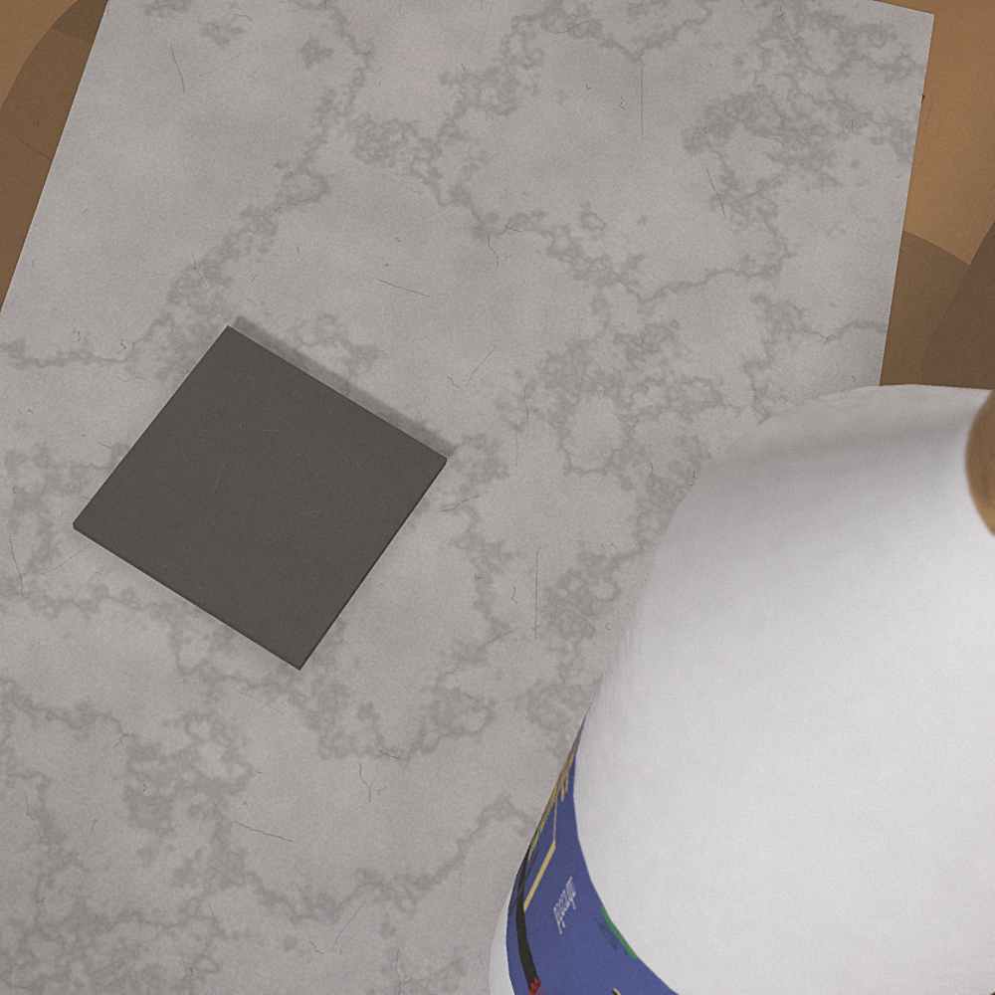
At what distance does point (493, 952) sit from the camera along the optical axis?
52.9 centimetres

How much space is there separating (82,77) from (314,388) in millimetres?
118

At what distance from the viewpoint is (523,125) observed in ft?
2.076

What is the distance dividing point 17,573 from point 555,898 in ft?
0.664

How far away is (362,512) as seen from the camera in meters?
0.575

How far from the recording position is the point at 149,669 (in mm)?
556

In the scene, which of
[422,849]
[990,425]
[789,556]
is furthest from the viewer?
[422,849]

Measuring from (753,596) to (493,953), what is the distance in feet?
0.813

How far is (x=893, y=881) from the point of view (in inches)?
11.85

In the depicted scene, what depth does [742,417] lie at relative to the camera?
602 mm

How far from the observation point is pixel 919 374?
0.613m

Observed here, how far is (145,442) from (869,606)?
32.5cm

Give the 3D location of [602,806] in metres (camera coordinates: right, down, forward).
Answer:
(0.017, 0.051, 0.365)

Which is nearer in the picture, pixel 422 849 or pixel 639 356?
pixel 422 849

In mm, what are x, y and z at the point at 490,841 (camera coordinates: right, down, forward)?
(-2, 85, 547)

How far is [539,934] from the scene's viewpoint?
446 mm

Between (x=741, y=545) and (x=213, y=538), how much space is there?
280mm

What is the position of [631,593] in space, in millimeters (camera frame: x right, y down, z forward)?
(35, 25, 577)

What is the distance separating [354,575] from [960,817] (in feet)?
0.961

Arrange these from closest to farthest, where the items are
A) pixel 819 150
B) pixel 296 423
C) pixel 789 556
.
pixel 789 556 < pixel 296 423 < pixel 819 150

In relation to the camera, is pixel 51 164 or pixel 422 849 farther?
pixel 51 164

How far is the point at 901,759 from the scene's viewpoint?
289 mm

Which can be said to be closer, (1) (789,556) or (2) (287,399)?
(1) (789,556)
